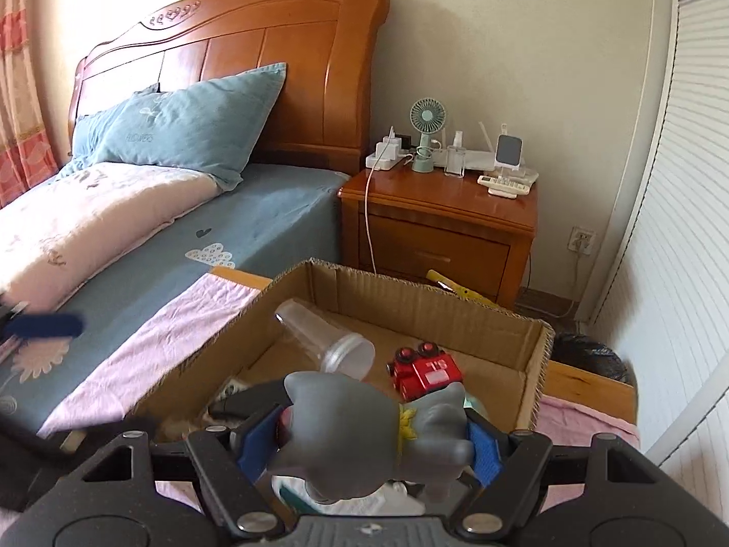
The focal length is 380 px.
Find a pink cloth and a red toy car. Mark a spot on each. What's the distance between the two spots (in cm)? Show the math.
Pink cloth: at (569, 424), depth ≈ 31.4 cm
Red toy car: at (424, 370), depth ≈ 31.3 cm
Difference across the image ≈ 15.2 cm
Depth difference = 31.4 - 31.3 = 0.1 cm
Straight-line distance = √(difference across the image² + depth difference²) = √(15.2² + 0.1²) = 15.2 cm
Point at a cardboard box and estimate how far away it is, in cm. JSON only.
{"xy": [501, 350], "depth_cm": 34.9}
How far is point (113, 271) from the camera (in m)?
0.657
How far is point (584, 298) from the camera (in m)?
1.207
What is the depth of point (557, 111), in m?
0.902
